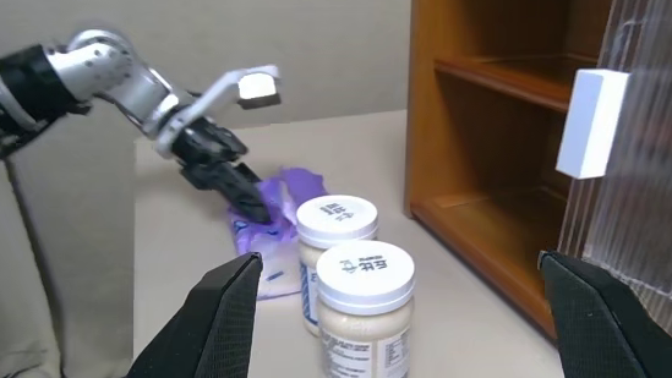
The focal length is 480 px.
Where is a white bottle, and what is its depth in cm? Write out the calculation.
Pixel: (366, 277)
Endpoints: (320, 328), (409, 328)
Size in pixels = 409 - 320 = 89 px
Physical size ≈ 4.7 cm
Depth = focal length · physical size / size in pixels = 480 · 4.7 / 89 = 25.3 cm
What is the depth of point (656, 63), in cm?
21.6
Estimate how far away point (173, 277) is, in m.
0.387
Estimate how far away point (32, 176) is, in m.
0.865
